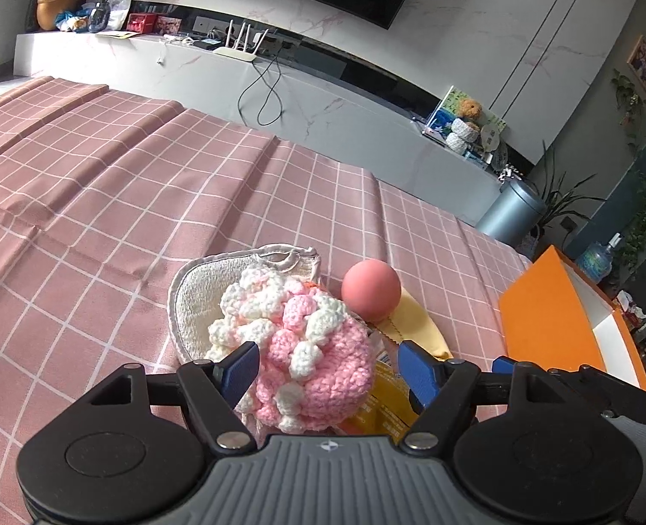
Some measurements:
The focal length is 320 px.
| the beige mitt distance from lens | 21 centimeters |
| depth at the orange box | 31 centimeters |
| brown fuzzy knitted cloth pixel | Not in the image |
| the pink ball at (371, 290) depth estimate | 26 centimeters |
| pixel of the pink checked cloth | (113, 191) |
